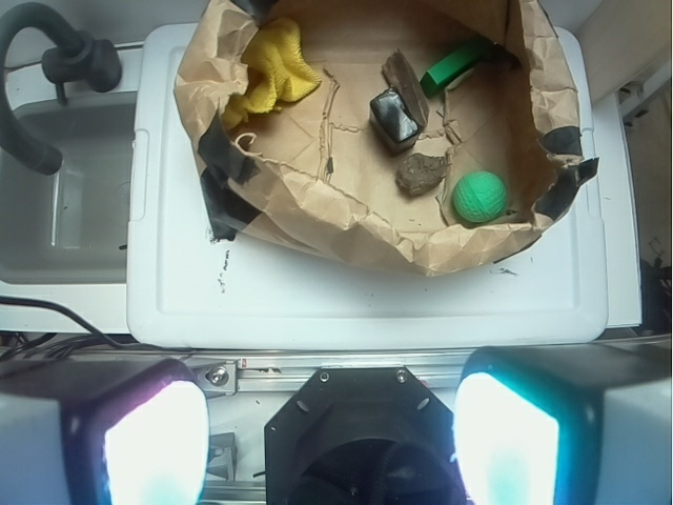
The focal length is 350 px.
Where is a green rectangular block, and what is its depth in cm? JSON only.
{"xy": [454, 63], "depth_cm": 27.1}
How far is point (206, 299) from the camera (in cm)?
28.4
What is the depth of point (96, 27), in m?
0.29
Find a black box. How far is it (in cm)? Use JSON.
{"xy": [394, 115], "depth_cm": 25.1}
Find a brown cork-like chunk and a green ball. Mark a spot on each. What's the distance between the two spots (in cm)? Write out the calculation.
Brown cork-like chunk: pixel (423, 172), depth ≈ 27.0 cm
Green ball: pixel (480, 196), depth ≈ 25.6 cm
Offset in the image plane ≈ 4.4 cm
Depth offset = 27.0 − 25.6 = 1.4 cm
Distance = √(offset in the image plane² + depth offset²) = √(4.4² + 1.4²) = 4.6 cm
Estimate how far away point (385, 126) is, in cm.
25.4
